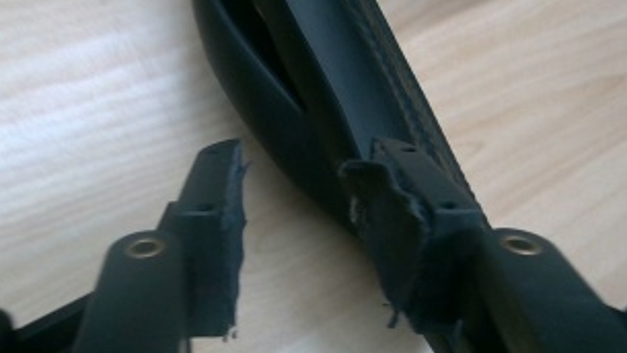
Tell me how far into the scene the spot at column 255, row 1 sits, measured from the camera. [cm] roughly 18.9 cm
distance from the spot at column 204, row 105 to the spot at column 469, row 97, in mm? roughly 164 mm
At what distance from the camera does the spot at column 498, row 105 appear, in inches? roughly 11.5 in
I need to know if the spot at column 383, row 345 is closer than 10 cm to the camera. no
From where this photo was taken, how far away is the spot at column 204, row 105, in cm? roughly 22.6 cm
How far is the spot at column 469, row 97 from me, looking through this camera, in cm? roughly 28.6 cm
